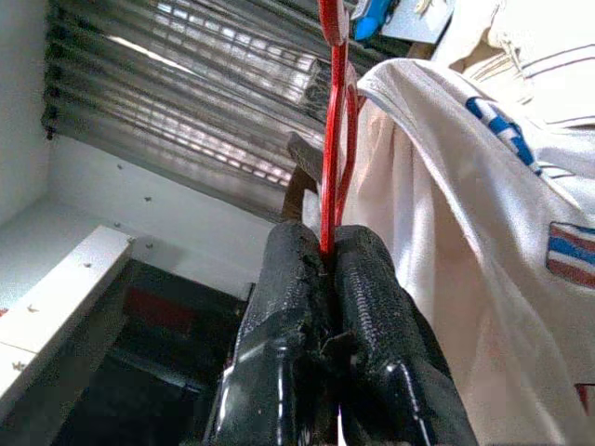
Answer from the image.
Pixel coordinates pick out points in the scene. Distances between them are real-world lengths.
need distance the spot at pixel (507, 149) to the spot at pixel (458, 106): I get 39 millimeters.
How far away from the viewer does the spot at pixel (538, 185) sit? Roughly 193 millimeters.
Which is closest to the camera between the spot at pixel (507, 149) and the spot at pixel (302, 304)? The spot at pixel (302, 304) is in front.
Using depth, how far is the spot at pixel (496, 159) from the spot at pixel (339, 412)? It comes to 168 millimeters.
